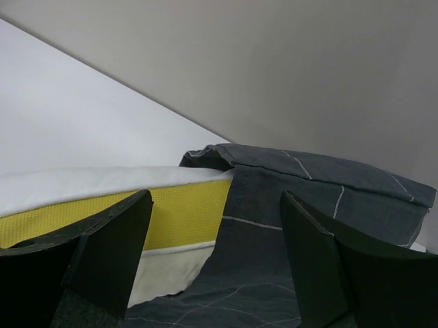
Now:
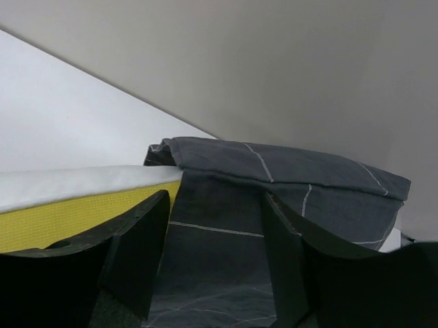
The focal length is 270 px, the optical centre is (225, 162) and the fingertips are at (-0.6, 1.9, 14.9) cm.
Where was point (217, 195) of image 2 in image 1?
[264, 190]
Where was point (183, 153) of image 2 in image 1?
[232, 153]
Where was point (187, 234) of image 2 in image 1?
[236, 228]
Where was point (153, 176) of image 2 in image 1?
[199, 175]
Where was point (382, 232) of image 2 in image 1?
[408, 237]
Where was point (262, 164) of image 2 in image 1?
[300, 165]
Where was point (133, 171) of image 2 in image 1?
[180, 171]
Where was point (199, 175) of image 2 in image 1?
[249, 170]
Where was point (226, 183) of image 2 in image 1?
[271, 178]
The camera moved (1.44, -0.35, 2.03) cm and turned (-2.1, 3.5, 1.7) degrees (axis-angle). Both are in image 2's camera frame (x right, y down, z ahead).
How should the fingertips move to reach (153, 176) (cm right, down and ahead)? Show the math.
Match in image 1: (199, 175)
Lens distortion: small
Corrected for the turn = (199, 175) rotated by (2.1, -3.5, -1.7) degrees = (183, 166)
Shift in x = 183 − 153 = 30 px
Pixels from centre = 183 − 225 = -42 px
Depth = (focal length × move right − pixels from centre × move ahead) ÷ shift = (270 × 1.44 − (-42) × 2.03) ÷ 30 = (388.8 − (-85.26)) ÷ 30 = 474.06 ÷ 30 = 15.8 cm
Right of the camera = (x − centre x) × depth ÷ focal length = (153 − 225) × 15.8 ÷ 270 = -4.2 cm
Down from the camera = (y − centre y) × depth ÷ focal length = (176 − 162) × 15.8 ÷ 270 = 0.8 cm
Offset = (right, down, depth) − fingertips = (-4.2, 0.8, 15.8) − (-0.6, 1.9, 14.9) = (-3.6, -1.1, 0.9) cm
Between the fingers? maybe
